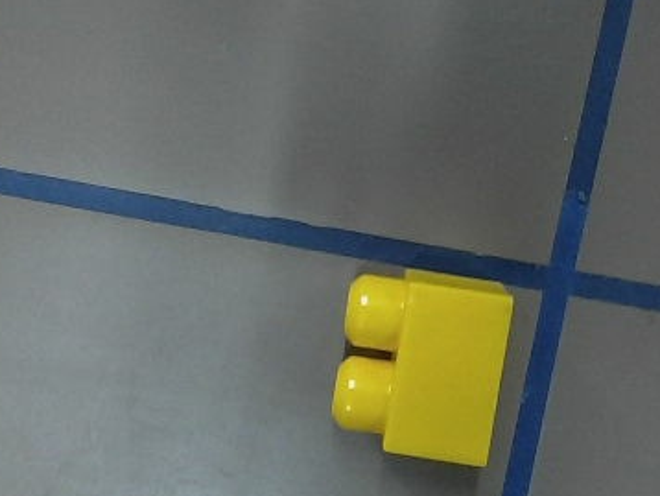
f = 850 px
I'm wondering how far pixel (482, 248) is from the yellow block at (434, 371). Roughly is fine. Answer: About 5cm, straight-line.
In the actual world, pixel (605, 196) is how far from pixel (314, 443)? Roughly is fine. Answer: I get 15cm.
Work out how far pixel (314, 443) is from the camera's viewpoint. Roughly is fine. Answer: I'd estimate 34cm.
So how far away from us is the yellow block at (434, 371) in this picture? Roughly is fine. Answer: Around 30cm.
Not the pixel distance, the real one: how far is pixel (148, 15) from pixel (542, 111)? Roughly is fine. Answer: Best guess: 15cm.
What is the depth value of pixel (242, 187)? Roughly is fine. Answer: Around 33cm.
